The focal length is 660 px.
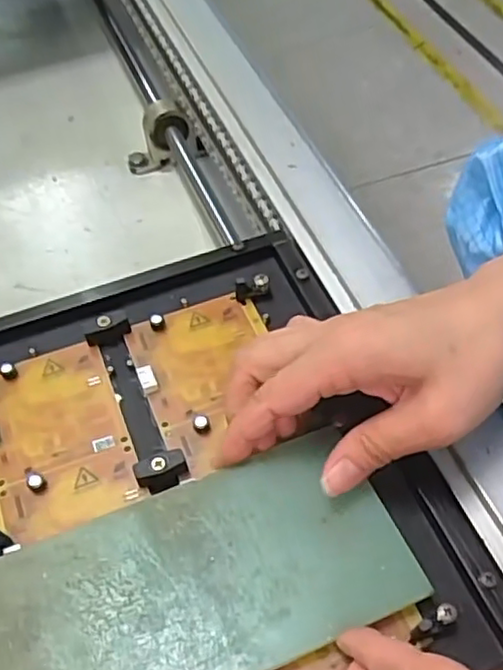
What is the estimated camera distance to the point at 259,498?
0.286 meters

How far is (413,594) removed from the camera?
0.257 m

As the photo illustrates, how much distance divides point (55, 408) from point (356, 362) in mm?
162

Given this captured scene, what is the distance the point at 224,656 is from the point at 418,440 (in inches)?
4.60

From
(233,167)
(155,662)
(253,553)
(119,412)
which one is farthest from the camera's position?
(233,167)

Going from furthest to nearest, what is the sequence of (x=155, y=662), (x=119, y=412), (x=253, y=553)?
(x=119, y=412), (x=253, y=553), (x=155, y=662)

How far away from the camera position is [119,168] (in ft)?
2.074

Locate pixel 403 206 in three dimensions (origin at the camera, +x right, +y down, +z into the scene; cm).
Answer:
(33.6, -26.5, 149.7)

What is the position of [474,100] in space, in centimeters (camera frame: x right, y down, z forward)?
(52.8, -53.0, 163.9)

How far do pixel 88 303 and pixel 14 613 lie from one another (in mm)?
174

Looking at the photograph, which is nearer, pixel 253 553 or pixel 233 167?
pixel 253 553

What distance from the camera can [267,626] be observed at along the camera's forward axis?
250mm

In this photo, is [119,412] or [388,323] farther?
[119,412]

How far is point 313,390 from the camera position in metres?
0.272

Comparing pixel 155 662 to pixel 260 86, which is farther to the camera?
pixel 260 86

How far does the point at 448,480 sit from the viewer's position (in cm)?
29.7

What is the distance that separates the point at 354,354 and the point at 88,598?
0.148 m

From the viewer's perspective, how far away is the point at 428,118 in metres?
1.615

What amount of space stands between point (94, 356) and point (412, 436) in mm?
180

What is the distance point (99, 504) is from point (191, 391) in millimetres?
75

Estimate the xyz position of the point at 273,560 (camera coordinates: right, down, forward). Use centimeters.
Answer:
(1.0, 9.8, 26.9)

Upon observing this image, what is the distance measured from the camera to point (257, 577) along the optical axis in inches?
10.38

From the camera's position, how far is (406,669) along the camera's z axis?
20.6 centimetres
